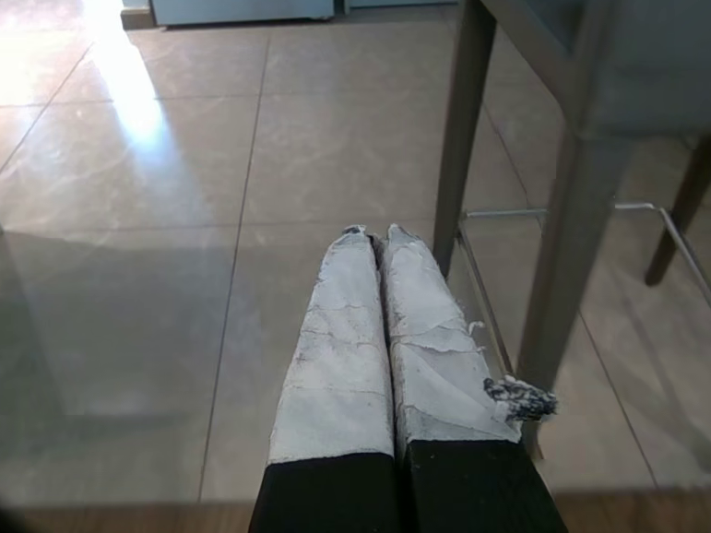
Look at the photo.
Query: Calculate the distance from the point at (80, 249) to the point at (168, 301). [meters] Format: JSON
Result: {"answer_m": 0.264}
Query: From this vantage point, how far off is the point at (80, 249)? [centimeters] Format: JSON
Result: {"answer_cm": 120.0}
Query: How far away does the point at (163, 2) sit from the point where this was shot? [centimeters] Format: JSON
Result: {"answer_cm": 204.1}
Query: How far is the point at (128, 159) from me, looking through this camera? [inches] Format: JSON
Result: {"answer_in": 57.5}
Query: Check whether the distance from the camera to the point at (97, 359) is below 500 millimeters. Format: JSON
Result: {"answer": false}
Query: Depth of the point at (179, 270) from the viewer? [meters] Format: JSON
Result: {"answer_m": 1.152}
